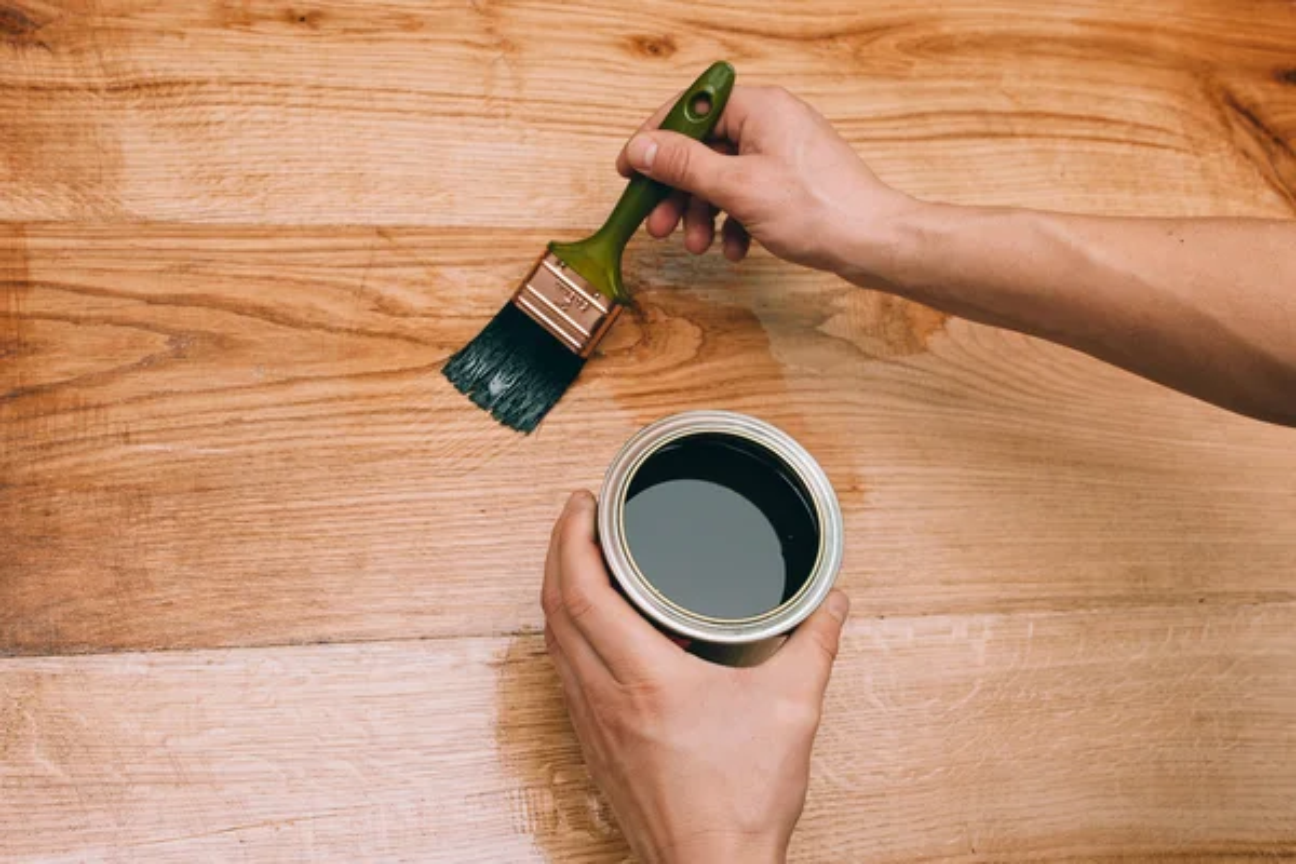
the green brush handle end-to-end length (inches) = 4.9
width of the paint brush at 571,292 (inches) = 1.8
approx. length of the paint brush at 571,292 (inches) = 8.0
